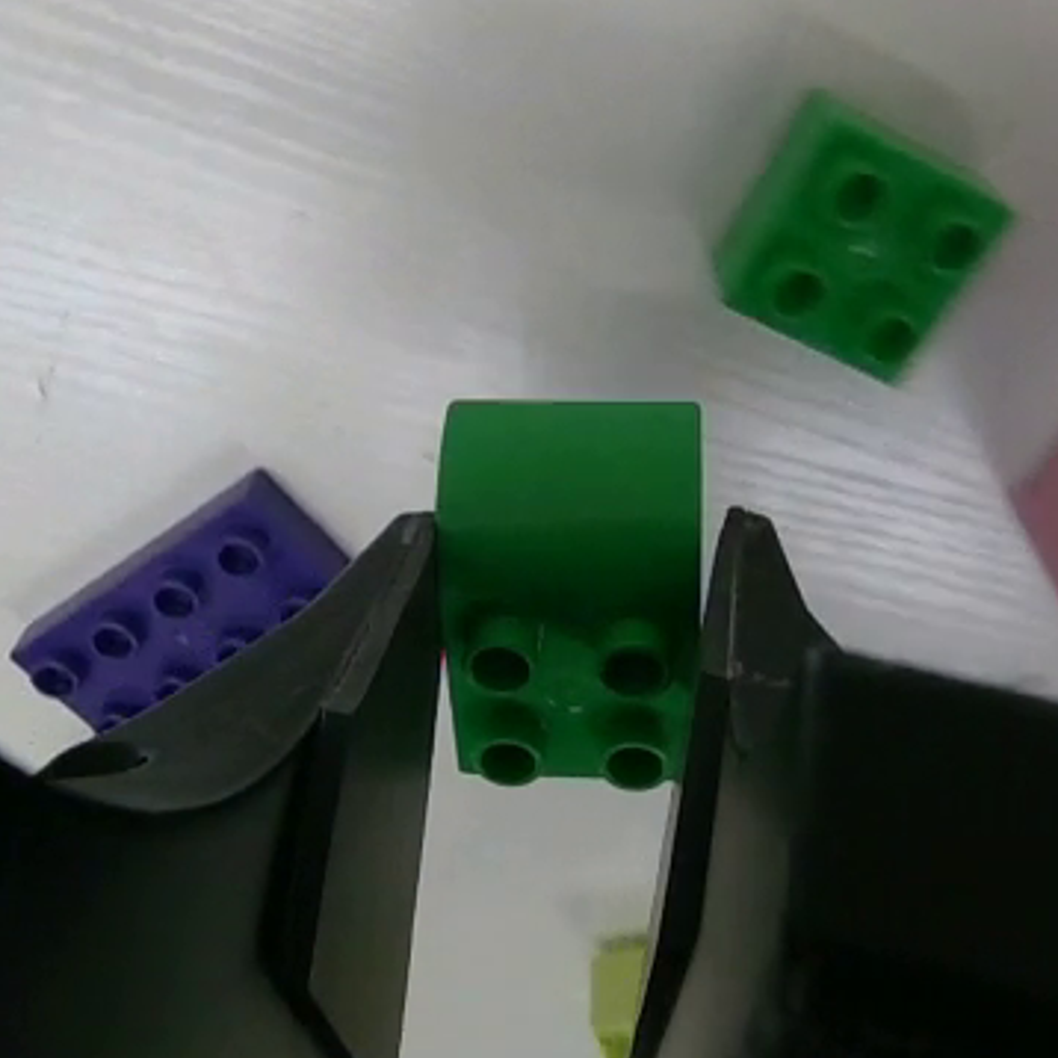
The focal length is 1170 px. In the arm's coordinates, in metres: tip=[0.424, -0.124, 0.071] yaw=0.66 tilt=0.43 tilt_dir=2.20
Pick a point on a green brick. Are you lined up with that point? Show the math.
Green brick: at (568, 515)
Going straight down, the gripper lands at: (505, 551)
Gap right in the image ≈ 0.008 m
Gap up in the image ≈ 0.013 m
Image right, in the arm's axes = (cos(yaw), sin(yaw)) = (cos(0.66), sin(0.66)) = (0.790, 0.613)
Image up, in the arm's axes = (-sin(yaw), cos(yaw)) = (-0.613, 0.790)
Move = gap right × image right + gap up × image up = 0.008 × (0.790, 0.613) + 0.013 × (-0.613, 0.790) = (-0.002, 0.015) m
Target = tip + move = (0.424, -0.124) + (-0.002, 0.015) = (0.422, -0.109) m
Distance to move = √((-0.002)² + 0.015²) = 0.015 m
Lined up (within 0.02 m)? 0.015 < 0.02, so yes
